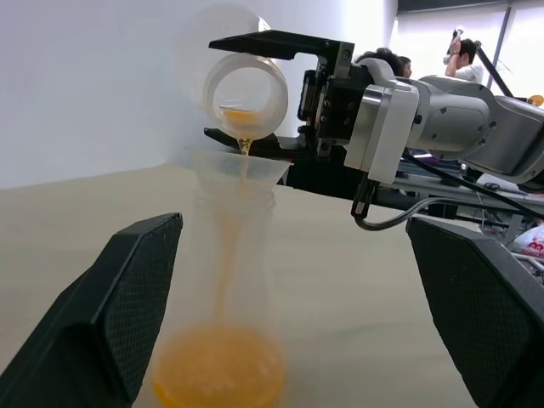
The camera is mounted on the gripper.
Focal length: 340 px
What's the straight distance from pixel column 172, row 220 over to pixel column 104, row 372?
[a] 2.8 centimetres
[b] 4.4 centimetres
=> b
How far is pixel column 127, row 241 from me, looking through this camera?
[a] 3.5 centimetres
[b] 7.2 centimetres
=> b
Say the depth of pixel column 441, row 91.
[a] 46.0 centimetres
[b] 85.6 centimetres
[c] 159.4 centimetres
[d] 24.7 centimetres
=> d
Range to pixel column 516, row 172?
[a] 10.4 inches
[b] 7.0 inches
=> a
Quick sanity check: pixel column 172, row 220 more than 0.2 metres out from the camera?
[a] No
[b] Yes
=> a
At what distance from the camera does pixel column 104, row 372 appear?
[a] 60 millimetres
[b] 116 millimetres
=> a
